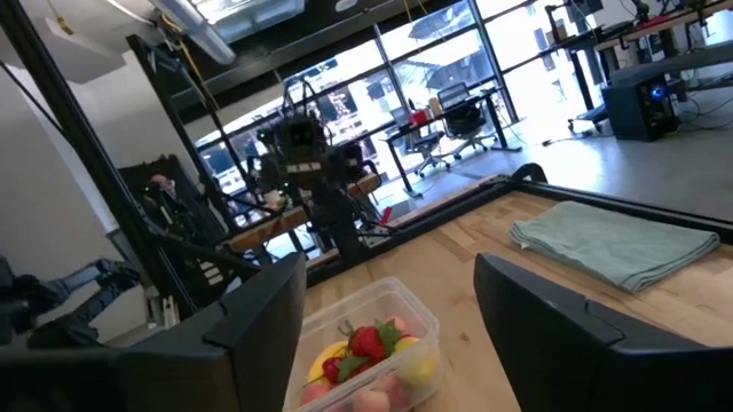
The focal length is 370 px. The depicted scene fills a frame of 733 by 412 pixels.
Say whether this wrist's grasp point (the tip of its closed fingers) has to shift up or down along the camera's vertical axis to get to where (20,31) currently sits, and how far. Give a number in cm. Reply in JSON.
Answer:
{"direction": "up", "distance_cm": 28.2}

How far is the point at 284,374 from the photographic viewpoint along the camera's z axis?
0.278ft

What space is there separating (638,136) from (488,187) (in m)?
2.998

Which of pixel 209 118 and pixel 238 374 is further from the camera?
pixel 209 118

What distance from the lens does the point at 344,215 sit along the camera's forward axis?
750mm

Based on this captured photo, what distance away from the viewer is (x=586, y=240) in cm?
48.0

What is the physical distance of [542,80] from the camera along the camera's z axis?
4.233 metres

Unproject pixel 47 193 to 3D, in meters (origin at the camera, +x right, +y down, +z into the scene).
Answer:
(-2.596, -0.107, 3.001)

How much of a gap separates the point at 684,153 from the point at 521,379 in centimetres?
322.3

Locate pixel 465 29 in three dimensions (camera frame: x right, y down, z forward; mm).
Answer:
(1132, -2031, 4226)

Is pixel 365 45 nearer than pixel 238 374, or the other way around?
pixel 238 374

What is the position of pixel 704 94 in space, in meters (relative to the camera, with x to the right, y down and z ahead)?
(2.886, -0.961, 3.143)

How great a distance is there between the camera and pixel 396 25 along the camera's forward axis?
4.149 meters

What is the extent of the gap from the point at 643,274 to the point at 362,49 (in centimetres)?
420.1

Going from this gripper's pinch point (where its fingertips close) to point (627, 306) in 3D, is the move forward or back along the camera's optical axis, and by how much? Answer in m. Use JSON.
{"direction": "forward", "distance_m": 0.253}

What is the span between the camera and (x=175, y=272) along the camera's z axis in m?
0.760

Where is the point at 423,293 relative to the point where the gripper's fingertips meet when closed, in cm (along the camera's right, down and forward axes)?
(7.4, 11.1, 44.8)

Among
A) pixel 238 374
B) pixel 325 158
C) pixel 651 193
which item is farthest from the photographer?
pixel 651 193

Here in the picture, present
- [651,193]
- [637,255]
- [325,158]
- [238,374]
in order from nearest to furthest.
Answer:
[238,374]
[637,255]
[325,158]
[651,193]

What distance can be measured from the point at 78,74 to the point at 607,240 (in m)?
4.413

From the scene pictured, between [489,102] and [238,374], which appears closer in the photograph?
[238,374]

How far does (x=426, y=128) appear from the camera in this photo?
4.258 metres

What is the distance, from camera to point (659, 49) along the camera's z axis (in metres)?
2.889

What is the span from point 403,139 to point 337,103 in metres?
0.849

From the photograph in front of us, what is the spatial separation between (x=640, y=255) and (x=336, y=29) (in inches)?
165.69

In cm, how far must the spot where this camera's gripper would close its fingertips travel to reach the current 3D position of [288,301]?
3.8

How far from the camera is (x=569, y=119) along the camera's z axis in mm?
3890
